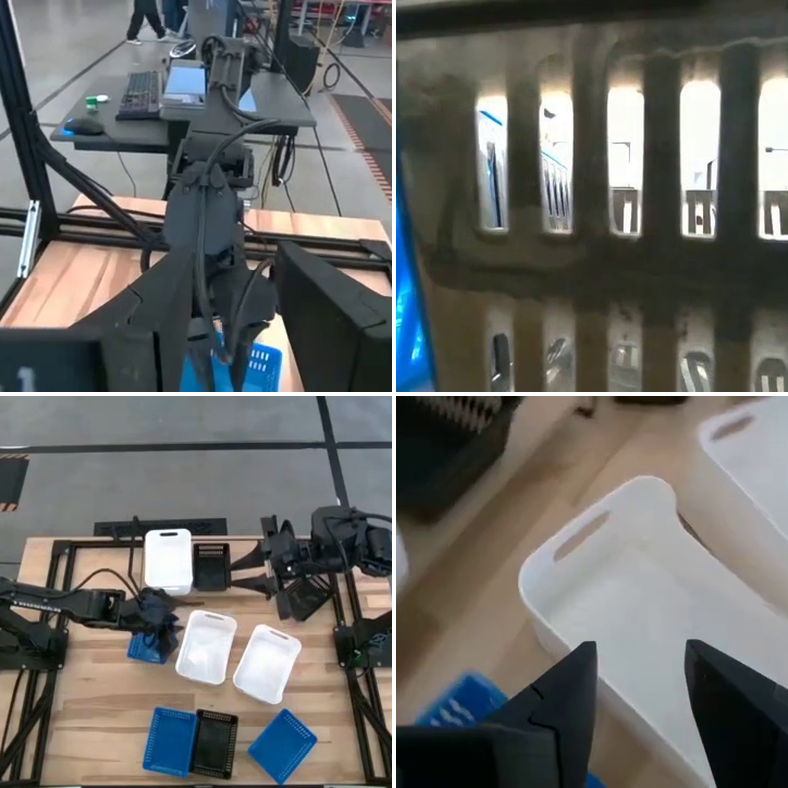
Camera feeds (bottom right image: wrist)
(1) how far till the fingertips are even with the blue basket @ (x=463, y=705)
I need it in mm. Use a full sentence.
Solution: The fingertips would come level with the blue basket @ (x=463, y=705) after a forward move of 76 millimeters.
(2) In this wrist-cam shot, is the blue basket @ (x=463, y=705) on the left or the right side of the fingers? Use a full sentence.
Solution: The side of the gripper that the blue basket @ (x=463, y=705) is on is the left.
